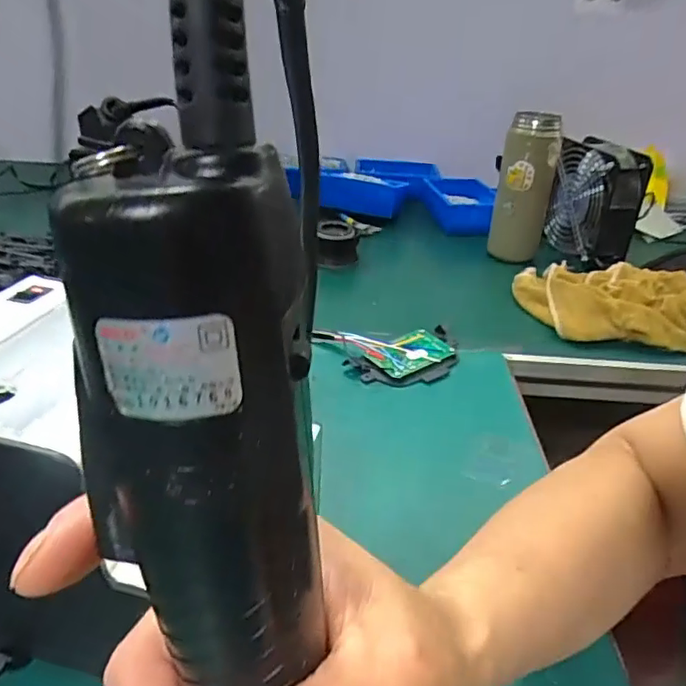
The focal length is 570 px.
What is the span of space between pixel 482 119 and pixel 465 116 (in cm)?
5.6

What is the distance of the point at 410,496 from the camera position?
1.798 feet

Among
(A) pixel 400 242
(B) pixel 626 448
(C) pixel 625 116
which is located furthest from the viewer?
(C) pixel 625 116

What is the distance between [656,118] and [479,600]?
1.394 metres

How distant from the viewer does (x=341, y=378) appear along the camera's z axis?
0.513 meters

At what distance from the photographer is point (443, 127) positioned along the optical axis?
1.356m

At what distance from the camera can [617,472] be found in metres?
0.282

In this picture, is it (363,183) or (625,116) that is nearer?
(363,183)

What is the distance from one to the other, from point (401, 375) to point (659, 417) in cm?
24.1

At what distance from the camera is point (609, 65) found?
41.41 inches

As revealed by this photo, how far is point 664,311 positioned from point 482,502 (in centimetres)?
27.6

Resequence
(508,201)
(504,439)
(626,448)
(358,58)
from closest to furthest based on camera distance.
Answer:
(626,448), (504,439), (508,201), (358,58)

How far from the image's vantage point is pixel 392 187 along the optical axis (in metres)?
0.896

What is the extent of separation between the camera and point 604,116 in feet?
3.945

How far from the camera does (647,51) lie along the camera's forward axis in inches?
41.06

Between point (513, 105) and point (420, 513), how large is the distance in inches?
38.42

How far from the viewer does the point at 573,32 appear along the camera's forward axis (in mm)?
941

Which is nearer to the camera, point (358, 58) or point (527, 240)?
point (527, 240)

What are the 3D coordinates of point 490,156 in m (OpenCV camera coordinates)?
(0.379, -0.479, 1.454)

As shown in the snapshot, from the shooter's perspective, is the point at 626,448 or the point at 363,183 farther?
the point at 363,183

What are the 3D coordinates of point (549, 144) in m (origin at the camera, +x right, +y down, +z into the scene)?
(0.252, -0.241, 0.688)

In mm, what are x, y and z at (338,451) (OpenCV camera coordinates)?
(-3, 101, 532)

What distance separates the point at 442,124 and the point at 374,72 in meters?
0.256
